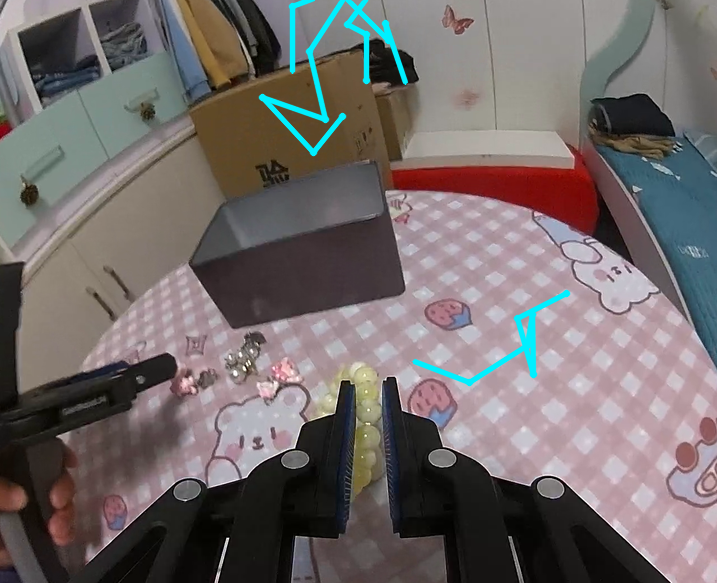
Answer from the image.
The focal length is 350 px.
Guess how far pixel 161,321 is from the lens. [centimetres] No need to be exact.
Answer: 30 centimeters
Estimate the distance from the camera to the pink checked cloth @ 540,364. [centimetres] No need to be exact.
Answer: 18 centimeters
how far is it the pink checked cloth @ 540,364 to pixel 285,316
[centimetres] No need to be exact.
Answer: 18 centimeters
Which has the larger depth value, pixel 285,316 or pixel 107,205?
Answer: pixel 107,205
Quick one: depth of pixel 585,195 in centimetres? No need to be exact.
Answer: 102 centimeters
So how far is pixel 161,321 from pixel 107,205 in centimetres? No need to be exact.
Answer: 58 centimeters
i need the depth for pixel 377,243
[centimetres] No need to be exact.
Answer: 21 centimeters
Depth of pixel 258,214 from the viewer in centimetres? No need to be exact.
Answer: 30 centimeters
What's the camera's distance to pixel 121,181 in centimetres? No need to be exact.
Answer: 68 centimeters
